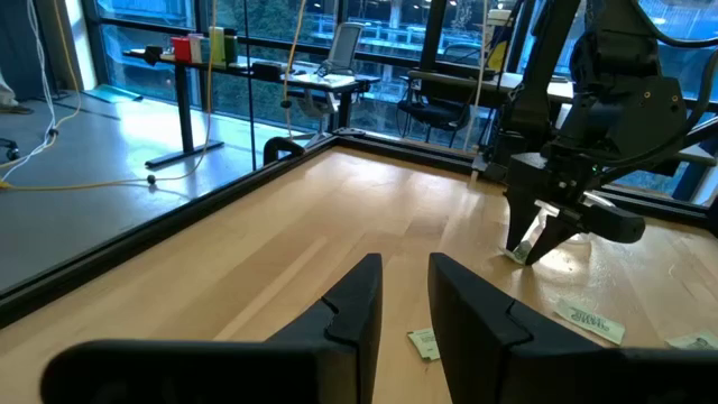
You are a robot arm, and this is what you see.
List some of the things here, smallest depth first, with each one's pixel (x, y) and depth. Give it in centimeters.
1. black desk: [440, 85], 105.8 cm
2. red box: [182, 52], 211.3 cm
3. office chair: [319, 104], 270.1 cm

